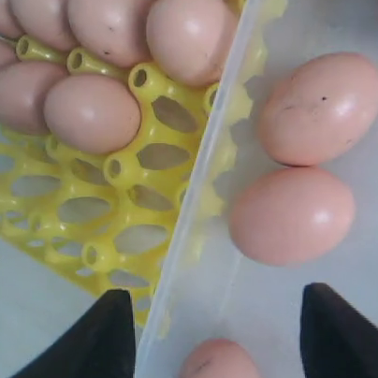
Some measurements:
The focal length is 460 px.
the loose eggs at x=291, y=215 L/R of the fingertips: Right.
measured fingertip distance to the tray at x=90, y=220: 17.6 centimetres.
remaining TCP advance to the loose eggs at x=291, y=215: 7.5 centimetres.
